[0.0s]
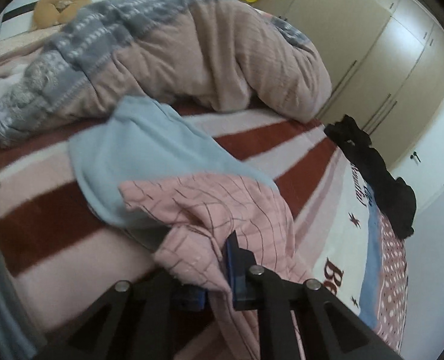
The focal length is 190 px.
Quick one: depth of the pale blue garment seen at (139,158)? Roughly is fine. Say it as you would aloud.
Seven inches
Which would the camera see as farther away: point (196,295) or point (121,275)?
Point (121,275)
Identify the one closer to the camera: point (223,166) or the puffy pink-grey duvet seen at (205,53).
Point (223,166)
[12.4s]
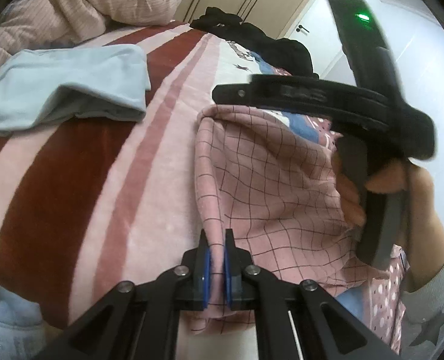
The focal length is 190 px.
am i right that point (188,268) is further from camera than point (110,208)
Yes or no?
No
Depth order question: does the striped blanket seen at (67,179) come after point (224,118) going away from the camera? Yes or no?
No
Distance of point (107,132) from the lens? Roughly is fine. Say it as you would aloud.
Five inches
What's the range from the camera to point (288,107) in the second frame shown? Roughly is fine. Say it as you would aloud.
Four inches
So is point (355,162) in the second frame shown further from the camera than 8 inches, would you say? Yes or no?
No
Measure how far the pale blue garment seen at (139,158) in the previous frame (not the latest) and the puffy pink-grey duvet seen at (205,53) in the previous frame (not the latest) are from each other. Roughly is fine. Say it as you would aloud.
Ten inches
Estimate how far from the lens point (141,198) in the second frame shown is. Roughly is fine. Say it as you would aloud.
Five inches
